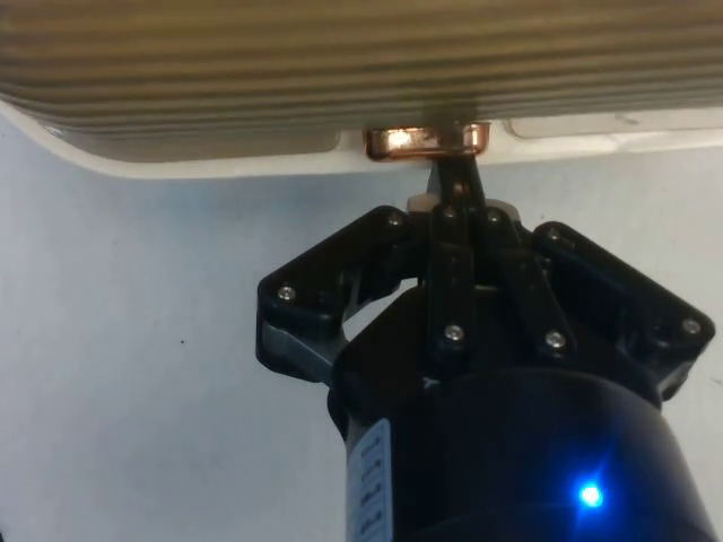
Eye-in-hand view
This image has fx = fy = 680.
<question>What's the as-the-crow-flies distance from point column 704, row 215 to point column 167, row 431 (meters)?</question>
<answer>0.386m</answer>
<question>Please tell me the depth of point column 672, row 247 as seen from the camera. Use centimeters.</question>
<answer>41.9cm</answer>
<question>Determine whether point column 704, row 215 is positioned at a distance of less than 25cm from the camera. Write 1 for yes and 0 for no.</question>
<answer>0</answer>
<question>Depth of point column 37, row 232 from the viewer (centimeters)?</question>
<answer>45.1cm</answer>
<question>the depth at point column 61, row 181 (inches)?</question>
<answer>17.2in</answer>
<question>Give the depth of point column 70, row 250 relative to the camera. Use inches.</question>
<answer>17.9in</answer>
